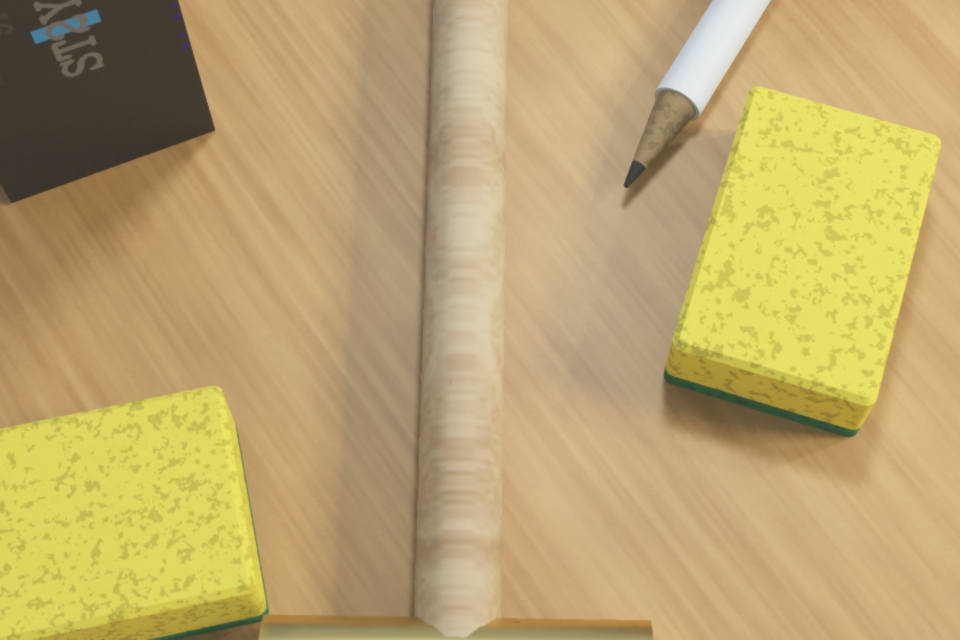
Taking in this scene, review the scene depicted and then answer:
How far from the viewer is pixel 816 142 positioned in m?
0.537

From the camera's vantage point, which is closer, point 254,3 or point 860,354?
point 860,354

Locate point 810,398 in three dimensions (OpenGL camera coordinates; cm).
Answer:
(9.8, -2.3, -51.2)

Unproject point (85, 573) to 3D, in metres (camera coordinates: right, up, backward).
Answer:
(-0.109, -0.070, -0.477)

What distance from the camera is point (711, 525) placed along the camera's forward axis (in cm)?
51.9

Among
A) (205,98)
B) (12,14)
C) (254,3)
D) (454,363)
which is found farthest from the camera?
(254,3)

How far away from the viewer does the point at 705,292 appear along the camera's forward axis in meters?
0.517

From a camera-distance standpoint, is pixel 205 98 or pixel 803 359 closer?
pixel 803 359

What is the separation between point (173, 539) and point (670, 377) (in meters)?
0.160

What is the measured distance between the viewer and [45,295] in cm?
55.0

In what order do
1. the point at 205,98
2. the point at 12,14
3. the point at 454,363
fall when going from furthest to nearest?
1. the point at 205,98
2. the point at 454,363
3. the point at 12,14

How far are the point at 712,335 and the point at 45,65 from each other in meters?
0.212

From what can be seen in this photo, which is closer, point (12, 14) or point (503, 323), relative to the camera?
point (12, 14)

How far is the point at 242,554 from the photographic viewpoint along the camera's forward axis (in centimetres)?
48.0

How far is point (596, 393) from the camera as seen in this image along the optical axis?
53.7cm

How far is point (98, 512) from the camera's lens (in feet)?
1.590

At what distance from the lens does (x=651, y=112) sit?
565 millimetres

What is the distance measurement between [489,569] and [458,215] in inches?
4.41

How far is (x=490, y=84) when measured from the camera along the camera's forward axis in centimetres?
55.4

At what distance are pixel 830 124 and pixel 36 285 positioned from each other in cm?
25.7

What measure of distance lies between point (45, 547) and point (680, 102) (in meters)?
0.244

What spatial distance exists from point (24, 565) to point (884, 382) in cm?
26.4

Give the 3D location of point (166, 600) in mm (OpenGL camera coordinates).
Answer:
(-86, -77, -474)
